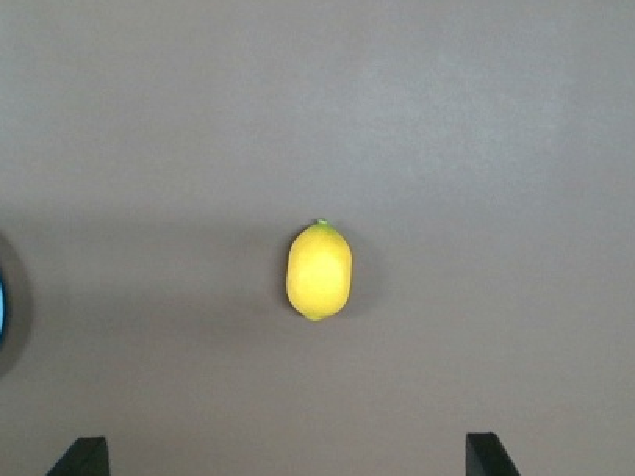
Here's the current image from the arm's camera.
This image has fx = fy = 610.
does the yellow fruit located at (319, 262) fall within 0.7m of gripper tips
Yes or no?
yes
